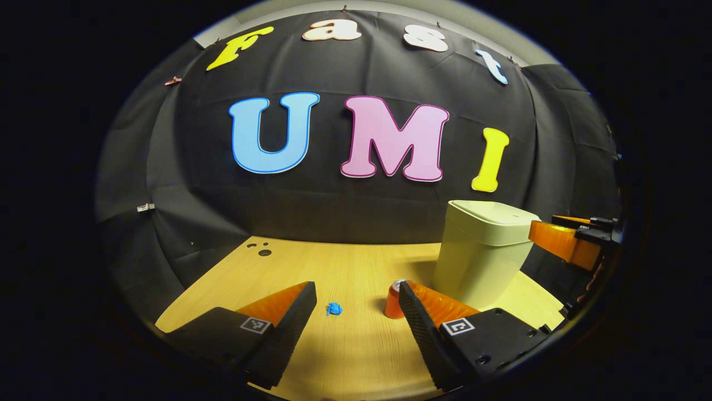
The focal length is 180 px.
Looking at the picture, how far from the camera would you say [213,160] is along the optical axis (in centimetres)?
49.9

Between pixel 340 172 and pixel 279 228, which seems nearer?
pixel 340 172

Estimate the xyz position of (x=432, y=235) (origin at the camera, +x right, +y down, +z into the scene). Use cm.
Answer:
(32.1, 13.8, 69.6)

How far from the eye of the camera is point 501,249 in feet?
0.796

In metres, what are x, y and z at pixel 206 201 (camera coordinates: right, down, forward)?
(-0.634, -0.025, 0.560)

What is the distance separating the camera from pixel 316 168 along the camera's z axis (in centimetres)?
57.1

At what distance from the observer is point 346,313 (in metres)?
0.365

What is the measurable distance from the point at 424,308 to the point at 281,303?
0.325ft

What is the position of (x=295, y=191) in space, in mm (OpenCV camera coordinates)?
(-215, -63, 603)

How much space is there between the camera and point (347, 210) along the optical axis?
0.648 metres

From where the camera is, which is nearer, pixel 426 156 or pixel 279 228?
pixel 426 156

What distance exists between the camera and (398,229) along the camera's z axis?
0.684m

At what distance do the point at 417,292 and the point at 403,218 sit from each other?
554 millimetres

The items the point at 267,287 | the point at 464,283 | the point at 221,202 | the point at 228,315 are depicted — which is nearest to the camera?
the point at 228,315

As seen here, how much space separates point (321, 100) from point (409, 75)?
0.337m

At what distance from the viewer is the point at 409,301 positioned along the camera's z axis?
11.6 centimetres

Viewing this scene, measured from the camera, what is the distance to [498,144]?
524mm

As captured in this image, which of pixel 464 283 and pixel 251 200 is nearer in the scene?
pixel 464 283

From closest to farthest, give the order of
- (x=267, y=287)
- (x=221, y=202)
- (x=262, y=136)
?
(x=267, y=287), (x=262, y=136), (x=221, y=202)

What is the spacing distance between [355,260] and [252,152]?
56.6cm

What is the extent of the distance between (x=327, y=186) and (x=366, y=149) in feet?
0.631

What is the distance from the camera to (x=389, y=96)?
0.485 m

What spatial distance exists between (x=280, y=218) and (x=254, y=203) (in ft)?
0.407
